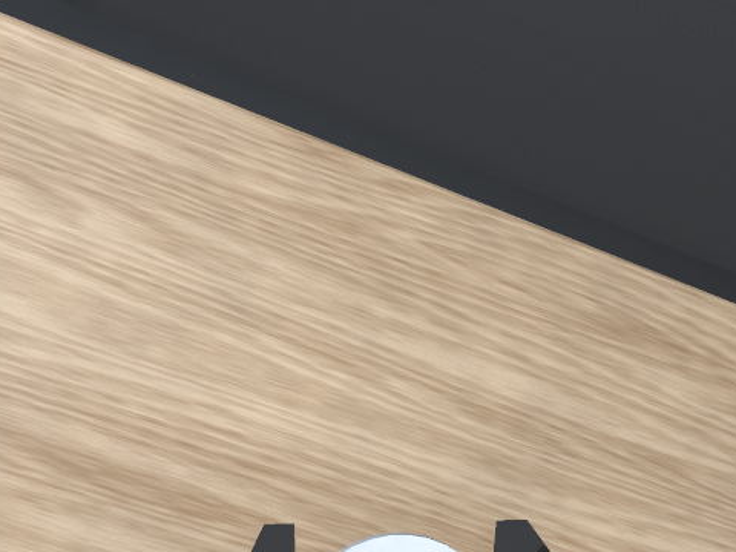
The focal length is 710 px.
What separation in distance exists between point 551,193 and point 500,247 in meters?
0.868

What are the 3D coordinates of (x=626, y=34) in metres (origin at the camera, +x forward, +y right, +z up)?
(0.699, 0.250, 0.234)

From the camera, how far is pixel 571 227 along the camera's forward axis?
1.148 m

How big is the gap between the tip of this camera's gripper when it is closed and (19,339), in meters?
0.180

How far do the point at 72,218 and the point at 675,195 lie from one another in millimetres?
910

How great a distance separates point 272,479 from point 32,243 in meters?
0.125

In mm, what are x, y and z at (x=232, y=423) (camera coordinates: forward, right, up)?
(268, -51, -56)

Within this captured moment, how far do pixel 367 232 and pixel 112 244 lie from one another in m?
0.099

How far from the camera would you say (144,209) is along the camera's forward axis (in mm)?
272

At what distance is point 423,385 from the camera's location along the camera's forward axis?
28.6 centimetres

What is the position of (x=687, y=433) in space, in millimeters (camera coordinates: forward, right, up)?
(308, 136, -67)

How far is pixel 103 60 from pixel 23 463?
0.154m

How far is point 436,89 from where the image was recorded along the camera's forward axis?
92.5cm

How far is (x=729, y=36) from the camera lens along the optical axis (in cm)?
65.6

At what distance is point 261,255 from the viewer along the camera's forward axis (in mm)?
279

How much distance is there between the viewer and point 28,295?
25.9cm

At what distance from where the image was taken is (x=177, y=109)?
0.280 m

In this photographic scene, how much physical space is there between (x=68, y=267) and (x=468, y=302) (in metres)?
0.157

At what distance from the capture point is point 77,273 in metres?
0.264
